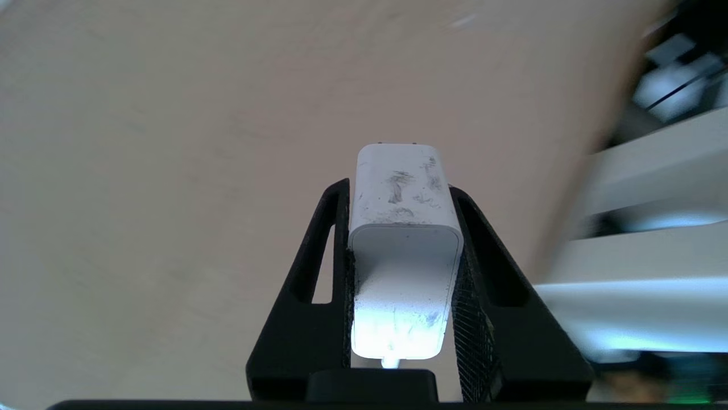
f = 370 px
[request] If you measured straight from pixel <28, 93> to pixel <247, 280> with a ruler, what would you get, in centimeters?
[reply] Close to 21.2 cm.
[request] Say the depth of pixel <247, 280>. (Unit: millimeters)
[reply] Estimated at 289 mm.
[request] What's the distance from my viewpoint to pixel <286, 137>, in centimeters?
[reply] Approximately 32.0 cm.
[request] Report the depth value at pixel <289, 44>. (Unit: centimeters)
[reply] I'd estimate 33.6 cm.
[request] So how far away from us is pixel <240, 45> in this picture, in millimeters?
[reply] Estimated at 324 mm.
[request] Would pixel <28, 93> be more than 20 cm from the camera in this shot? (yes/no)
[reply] Yes
